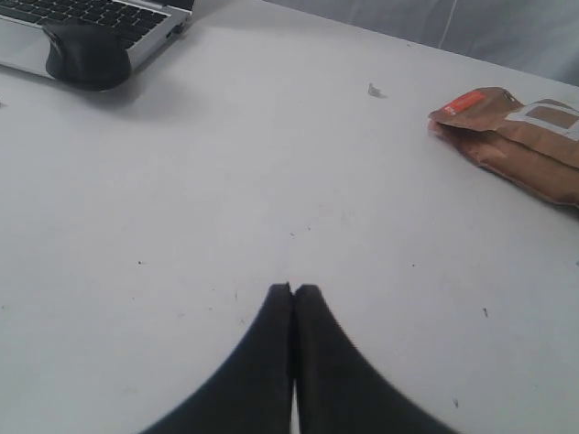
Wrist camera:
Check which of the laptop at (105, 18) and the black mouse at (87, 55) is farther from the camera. The laptop
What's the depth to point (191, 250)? 12.1 inches
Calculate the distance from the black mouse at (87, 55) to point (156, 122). 3.0 inches
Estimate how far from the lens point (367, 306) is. 12.0 inches
